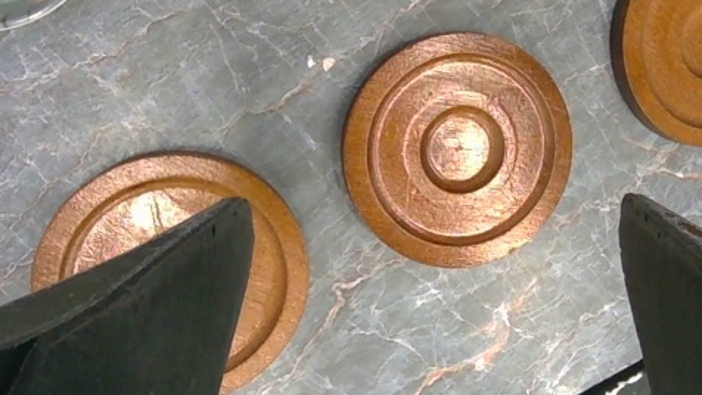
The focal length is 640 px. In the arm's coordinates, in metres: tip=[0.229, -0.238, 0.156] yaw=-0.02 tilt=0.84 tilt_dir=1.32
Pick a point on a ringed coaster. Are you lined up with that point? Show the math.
Ringed coaster: pixel (457, 148)
Where the gripper would land if lowered vertically: (358, 150)
Gap right in the image ≈ 0.046 m
Gap up in the image ≈ -0.001 m
Image right, in the arm's axes = (cos(yaw), sin(yaw)) = (cos(-0.02), sin(-0.02)) = (1.000, -0.020)
Image up, in the arm's axes = (-sin(yaw), cos(yaw)) = (0.020, 1.000)
Move = gap right × image right + gap up × image up = 0.046 × (1.000, -0.020) + (-0.001) × (0.020, 1.000) = (0.046, -0.002) m
Target = tip + move = (0.229, -0.238) + (0.046, -0.002) = (0.275, -0.240) m
Length of the move = √(0.046² + (-0.002)²) = 0.046 m
Lined up (within 0.02 m)? 0.046 ≥ 0.02, so no
